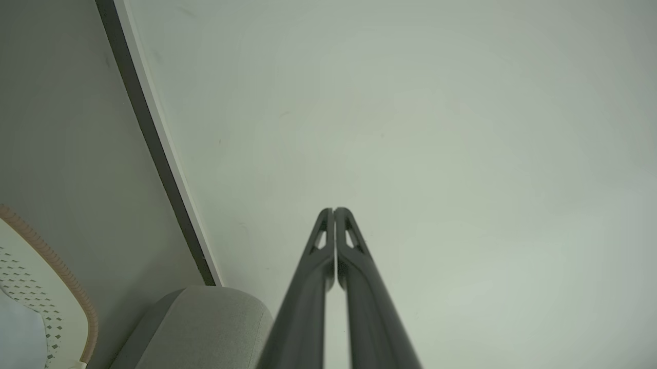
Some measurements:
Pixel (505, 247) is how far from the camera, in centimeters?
~81.3 cm
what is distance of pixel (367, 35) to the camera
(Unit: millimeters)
~516 mm
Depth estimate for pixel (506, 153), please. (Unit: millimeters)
~646 mm
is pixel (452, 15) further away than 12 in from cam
Yep
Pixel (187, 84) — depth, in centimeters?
~57.3 cm
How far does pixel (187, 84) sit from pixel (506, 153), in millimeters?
~808 mm
